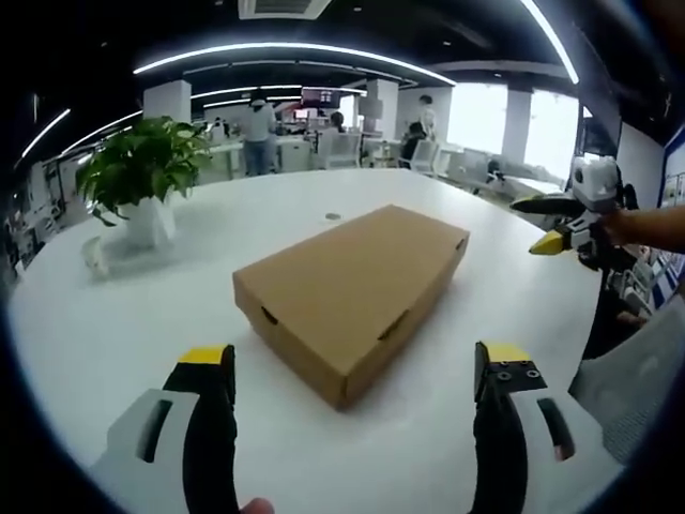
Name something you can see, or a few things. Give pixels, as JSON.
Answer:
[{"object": "white pot", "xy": [151, 225]}]

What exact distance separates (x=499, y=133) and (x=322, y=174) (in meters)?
5.05

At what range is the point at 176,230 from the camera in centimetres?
47.3

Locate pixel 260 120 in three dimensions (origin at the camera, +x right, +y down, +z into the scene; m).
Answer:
(-1.058, -1.487, 2.194)

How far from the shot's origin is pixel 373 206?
2.162ft

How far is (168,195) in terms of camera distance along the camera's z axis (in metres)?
0.40

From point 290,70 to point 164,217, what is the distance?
6.18 metres

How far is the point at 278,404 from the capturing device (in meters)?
0.18

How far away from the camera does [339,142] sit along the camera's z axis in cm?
280.1

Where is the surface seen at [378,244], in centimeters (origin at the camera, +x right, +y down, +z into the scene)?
(3.2, -0.5, 27.4)

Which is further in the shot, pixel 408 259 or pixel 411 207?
pixel 411 207

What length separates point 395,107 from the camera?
19.045 ft

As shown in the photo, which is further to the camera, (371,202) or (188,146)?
(371,202)

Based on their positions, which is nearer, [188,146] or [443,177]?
[188,146]

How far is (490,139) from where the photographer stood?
4.09 m

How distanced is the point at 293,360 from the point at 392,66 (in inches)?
251.20

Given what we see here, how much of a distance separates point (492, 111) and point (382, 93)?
10.466 feet

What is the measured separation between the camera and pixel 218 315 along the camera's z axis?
26.8 centimetres
